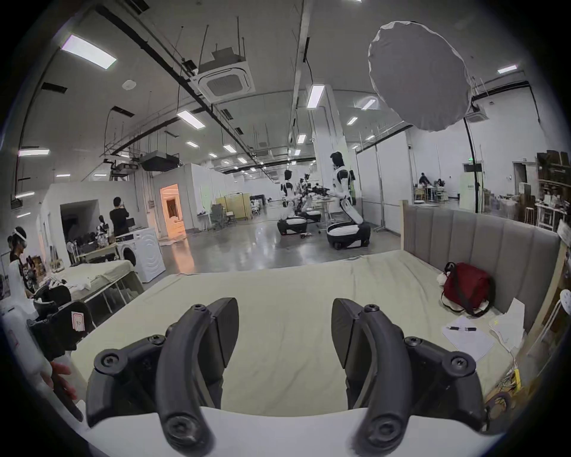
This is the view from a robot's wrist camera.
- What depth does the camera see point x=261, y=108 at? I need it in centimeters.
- 618.9cm.
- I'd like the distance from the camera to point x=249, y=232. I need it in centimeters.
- 519.3cm.
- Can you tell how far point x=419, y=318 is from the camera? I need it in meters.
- 0.454m.
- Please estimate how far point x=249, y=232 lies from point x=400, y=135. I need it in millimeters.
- 4632mm.
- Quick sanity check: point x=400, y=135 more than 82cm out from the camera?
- Yes.
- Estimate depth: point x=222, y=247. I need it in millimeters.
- 3865mm.
